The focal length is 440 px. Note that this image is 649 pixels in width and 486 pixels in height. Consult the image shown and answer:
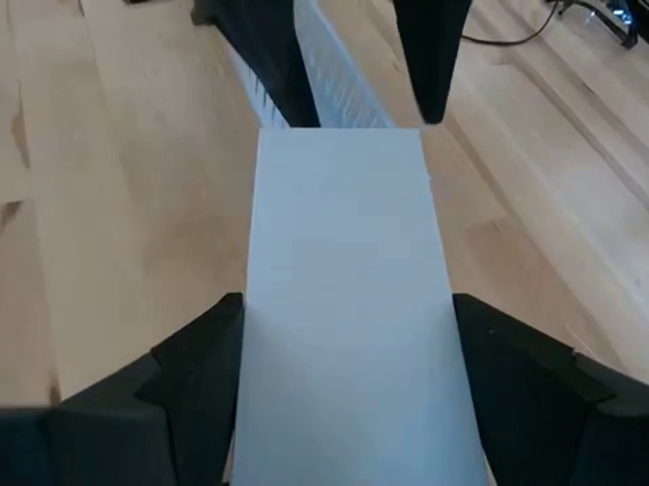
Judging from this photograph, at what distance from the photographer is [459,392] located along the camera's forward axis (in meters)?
0.089

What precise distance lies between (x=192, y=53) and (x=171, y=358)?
0.281m

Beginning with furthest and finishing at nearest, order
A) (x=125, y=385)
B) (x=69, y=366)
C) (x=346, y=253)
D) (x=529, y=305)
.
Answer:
(x=529, y=305)
(x=69, y=366)
(x=346, y=253)
(x=125, y=385)

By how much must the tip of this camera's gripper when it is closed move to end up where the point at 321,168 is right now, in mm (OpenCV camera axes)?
(-9, -40, 13)

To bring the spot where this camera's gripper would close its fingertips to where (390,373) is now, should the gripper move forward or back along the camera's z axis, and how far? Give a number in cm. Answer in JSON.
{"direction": "back", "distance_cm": 1.9}

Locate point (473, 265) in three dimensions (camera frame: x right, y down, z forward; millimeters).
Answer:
(86, 13, 255)

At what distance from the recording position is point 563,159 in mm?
329

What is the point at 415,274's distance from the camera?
0.339 ft

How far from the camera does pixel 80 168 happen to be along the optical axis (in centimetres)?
22.8

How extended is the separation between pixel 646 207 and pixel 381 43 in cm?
23.4

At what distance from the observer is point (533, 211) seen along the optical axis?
0.955 feet

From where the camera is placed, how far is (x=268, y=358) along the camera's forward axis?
90 mm

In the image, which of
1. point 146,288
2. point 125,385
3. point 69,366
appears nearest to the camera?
point 125,385

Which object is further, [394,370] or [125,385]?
[394,370]

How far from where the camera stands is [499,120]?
1.104 feet

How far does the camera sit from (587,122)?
14.26 inches

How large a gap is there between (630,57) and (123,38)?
469 millimetres

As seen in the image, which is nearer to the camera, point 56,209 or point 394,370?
point 394,370

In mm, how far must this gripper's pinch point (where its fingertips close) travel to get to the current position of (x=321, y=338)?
18

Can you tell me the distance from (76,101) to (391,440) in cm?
26.0

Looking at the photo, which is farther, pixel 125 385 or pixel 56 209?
pixel 56 209

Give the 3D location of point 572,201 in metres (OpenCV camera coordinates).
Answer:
(0.171, -0.029, 0.305)

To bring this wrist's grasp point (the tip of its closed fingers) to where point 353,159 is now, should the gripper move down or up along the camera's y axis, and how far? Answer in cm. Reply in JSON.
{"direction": "up", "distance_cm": 4.2}

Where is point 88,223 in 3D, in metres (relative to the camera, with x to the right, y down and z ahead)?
(-0.117, -0.010, 0.213)

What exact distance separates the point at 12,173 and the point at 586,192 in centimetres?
35.9

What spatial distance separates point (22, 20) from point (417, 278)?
0.317 meters

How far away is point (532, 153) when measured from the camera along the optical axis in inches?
12.76
